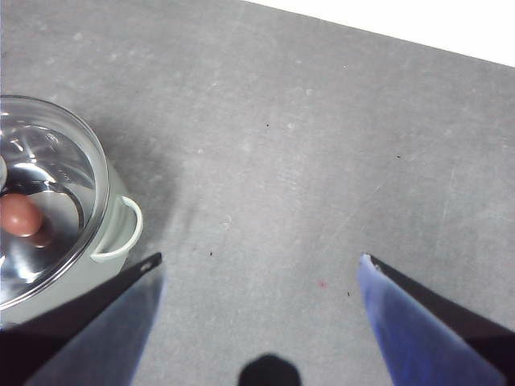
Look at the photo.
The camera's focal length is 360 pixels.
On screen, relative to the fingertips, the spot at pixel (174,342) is lower.
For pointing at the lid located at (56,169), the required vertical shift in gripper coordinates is down.
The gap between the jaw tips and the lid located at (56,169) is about 43.0 cm.
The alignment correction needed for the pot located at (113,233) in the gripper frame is 15.8 cm to the left and 10.8 cm down.
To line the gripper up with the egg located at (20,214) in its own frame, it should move 26.7 cm to the left and 9.6 cm down.
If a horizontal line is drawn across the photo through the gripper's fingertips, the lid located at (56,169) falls above it.
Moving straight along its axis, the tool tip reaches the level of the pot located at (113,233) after 22.8 cm.
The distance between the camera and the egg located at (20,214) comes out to 40.1 cm.
